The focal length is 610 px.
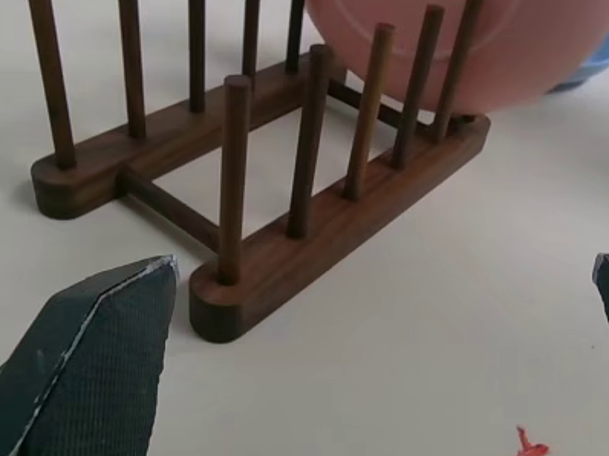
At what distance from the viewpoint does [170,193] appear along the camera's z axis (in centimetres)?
26.9

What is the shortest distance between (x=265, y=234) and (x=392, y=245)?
6.6cm

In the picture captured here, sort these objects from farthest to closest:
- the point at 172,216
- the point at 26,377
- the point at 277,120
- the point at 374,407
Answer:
the point at 277,120 → the point at 172,216 → the point at 374,407 → the point at 26,377

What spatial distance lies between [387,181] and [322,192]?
1.37 inches

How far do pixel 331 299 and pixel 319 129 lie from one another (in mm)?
72

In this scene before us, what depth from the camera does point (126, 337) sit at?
3.25 inches

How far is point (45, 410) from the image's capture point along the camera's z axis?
6.2 centimetres

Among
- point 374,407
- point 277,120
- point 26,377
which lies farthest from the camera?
point 277,120

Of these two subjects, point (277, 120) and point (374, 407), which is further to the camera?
point (277, 120)

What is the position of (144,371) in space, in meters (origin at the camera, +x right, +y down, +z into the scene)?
(-0.023, 0.021, 0.089)

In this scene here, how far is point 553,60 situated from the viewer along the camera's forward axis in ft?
0.914

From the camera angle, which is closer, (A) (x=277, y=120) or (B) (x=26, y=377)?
(B) (x=26, y=377)

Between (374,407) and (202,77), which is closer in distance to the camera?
(374,407)

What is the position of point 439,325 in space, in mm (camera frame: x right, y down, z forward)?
(55, 39, 243)

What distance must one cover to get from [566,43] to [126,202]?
0.214 m

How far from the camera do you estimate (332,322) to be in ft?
0.782

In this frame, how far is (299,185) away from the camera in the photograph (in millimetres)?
230

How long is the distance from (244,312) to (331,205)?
7.0 cm

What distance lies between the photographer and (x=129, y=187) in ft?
0.897

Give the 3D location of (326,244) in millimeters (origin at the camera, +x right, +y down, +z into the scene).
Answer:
(9, 7, 251)

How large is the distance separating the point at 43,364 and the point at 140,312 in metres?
0.022

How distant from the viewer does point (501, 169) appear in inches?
13.35

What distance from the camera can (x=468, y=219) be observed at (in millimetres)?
301
